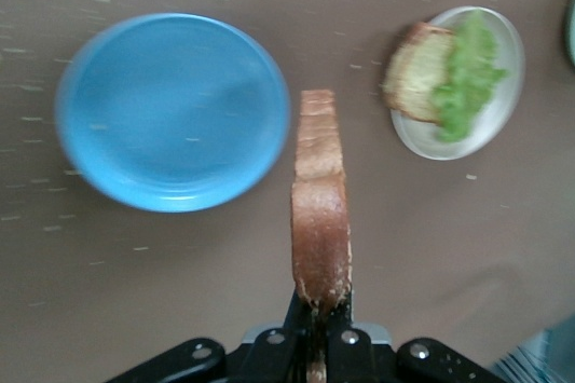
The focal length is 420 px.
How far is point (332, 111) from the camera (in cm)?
19.3
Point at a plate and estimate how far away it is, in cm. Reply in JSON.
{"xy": [174, 104], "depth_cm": 40.3}
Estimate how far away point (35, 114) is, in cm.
36.2
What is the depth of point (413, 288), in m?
0.678
